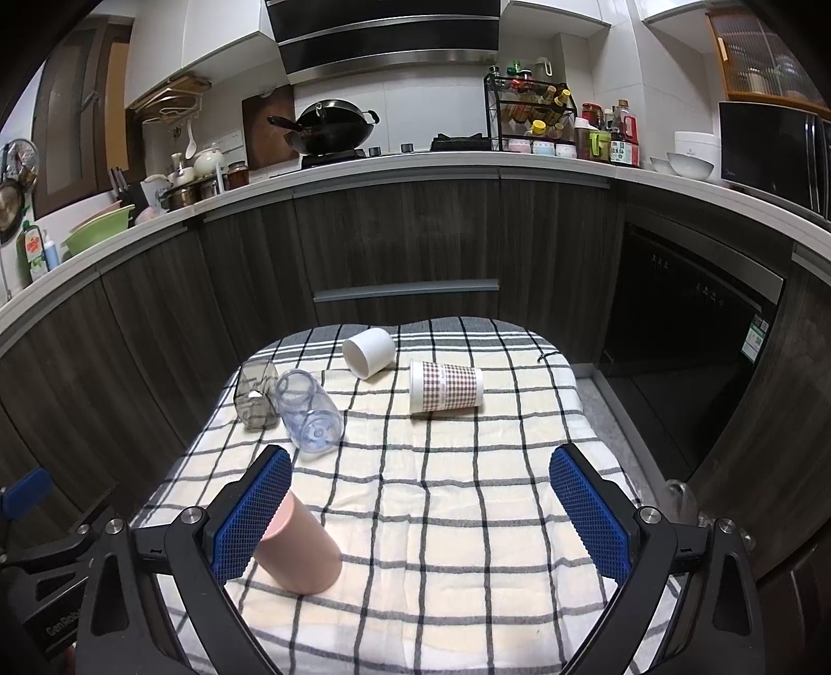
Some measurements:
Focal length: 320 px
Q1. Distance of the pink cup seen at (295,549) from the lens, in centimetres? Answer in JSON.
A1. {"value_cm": 19.6}

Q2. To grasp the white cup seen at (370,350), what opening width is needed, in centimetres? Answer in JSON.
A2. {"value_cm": 8.2}

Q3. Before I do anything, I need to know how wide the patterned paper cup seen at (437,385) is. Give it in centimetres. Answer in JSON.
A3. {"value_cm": 5.7}

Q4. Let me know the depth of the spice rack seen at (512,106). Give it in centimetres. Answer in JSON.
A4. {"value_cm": 93.7}

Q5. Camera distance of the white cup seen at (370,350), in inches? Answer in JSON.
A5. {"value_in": 18.5}

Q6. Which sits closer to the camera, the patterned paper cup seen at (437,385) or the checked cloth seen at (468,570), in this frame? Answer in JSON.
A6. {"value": "checked cloth"}

